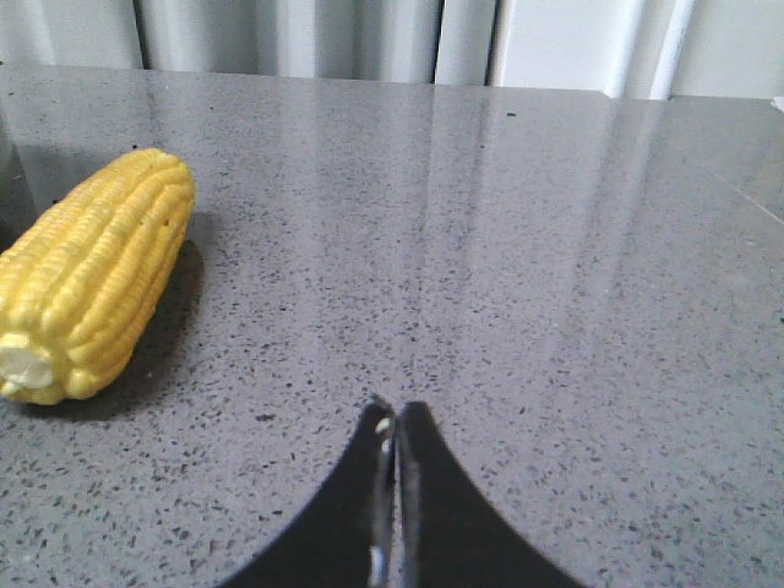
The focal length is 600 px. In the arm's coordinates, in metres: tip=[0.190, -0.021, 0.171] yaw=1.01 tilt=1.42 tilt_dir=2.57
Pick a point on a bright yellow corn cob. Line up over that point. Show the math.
Bright yellow corn cob: pixel (86, 275)
Spot straight below the gripper: below the image
Error right in the image ≈ -0.097 m
Error up in the image ≈ 0.084 m
Image right, in the arm's axes = (cos(yaw), sin(yaw)) = (cos(1.01), sin(1.01)) = (0.532, 0.847)
Image up, in the arm's axes = (-sin(yaw), cos(yaw)) = (-0.847, 0.532)
Move = error right * image right + error up * image up = -0.097 * (0.532, 0.847) + 0.084 * (-0.847, 0.532) = (-0.123, -0.037) m
New position = tip + move = (0.190, -0.021) + (-0.123, -0.037) = (0.067, -0.058) m
Distance to move = sqrt((-0.123)^2 + (-0.037)^2) = 0.128 m
Already lined up (within 0.02 m)? 0.128 >= 0.02, so no
